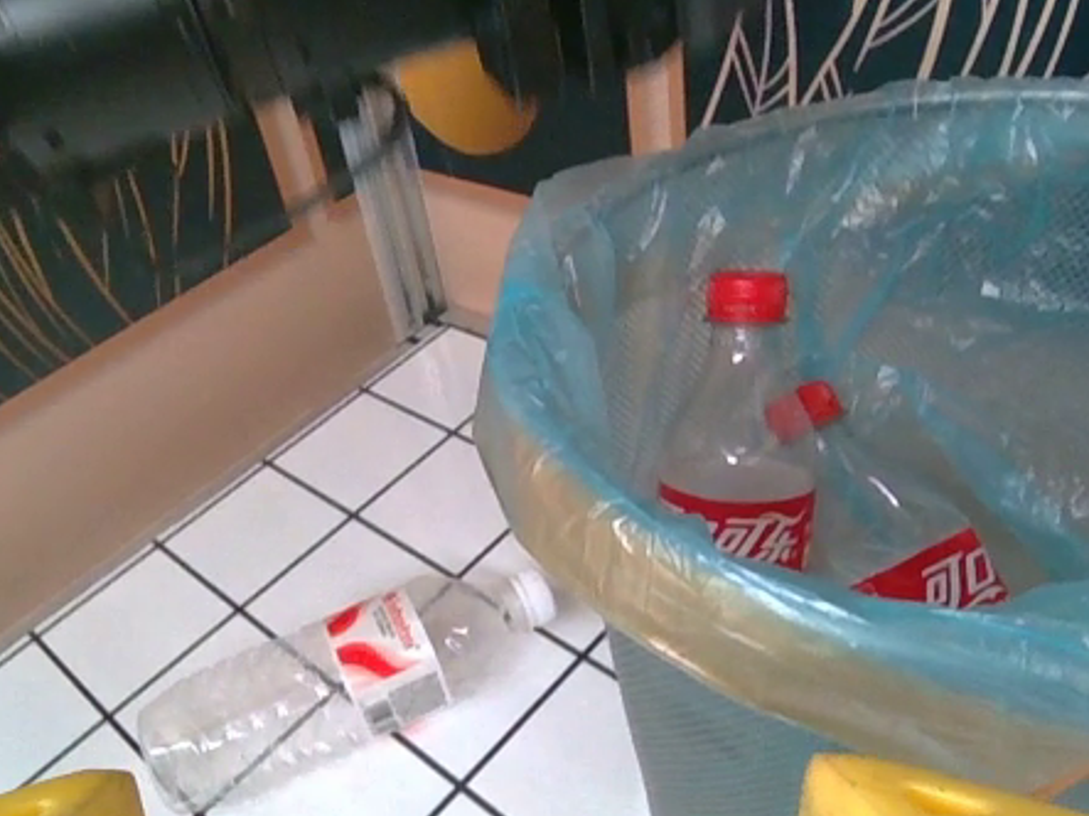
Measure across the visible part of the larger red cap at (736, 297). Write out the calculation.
Real size ≈ 2.9 cm
Opposite edges: (709, 297), (787, 297)
Size in the image = 787 - 709 = 78 px
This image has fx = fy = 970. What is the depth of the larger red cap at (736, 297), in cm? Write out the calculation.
Distance = focal length × real size / size in the image = 970 × 2.9 / 78 = 36.1 cm
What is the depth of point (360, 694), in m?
0.49
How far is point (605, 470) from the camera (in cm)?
23.6
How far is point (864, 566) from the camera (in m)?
0.38
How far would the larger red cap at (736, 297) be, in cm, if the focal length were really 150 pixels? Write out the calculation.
Distance = focal length × real size / size in the image = 150 × 2.9 / 78 = 5.6 cm
